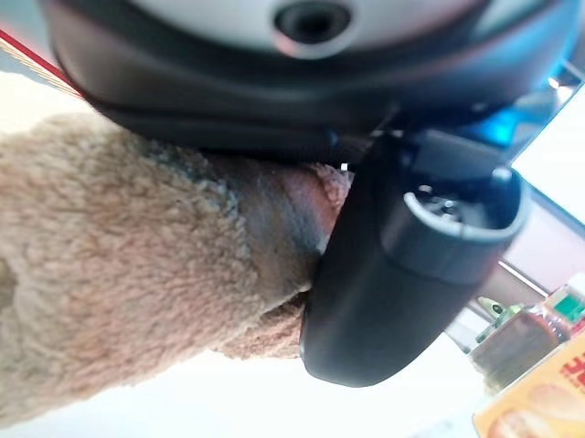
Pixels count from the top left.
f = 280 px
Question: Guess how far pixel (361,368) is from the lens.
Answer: ~0.073 m.

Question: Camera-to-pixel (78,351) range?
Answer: ~0.053 m.

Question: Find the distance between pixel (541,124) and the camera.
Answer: ~0.055 m.

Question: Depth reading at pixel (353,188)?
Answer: ~0.066 m.

